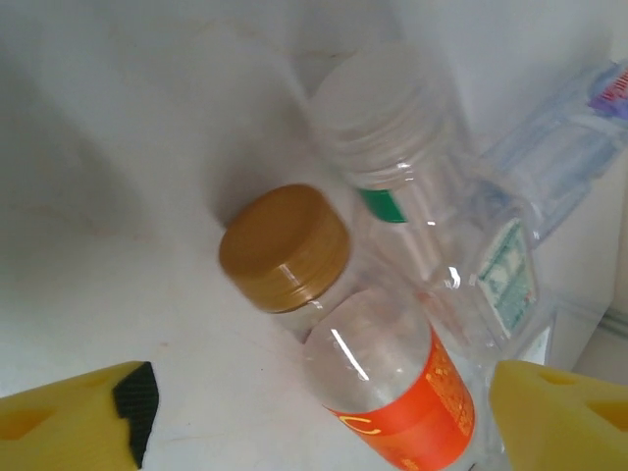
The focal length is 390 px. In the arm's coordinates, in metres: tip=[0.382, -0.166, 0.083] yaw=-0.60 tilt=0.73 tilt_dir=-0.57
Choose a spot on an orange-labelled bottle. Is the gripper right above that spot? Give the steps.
Orange-labelled bottle: pixel (397, 388)
Where the gripper would land: (204, 282)
Error right in the picture ≈ 0.040 m
Error up in the picture ≈ -0.036 m
Picture right, in the arm's axes = (cos(yaw), sin(yaw)) = (cos(-0.60), sin(-0.60)) = (0.825, -0.565)
Picture up, in the arm's axes = (-sin(yaw), cos(yaw)) = (0.565, 0.825)
Move = error right × picture right + error up × picture up = 0.040 × (0.825, -0.565) + (-0.036) × (0.565, 0.825) = (0.013, -0.052) m
Goal = tip + move = (0.382, -0.166) + (0.013, -0.052) = (0.395, -0.218) m
Length of the move = √(0.013² + (-0.052)²) = 0.054 m
Lined up (within 0.02 m)? 0.054 ≥ 0.02, so no
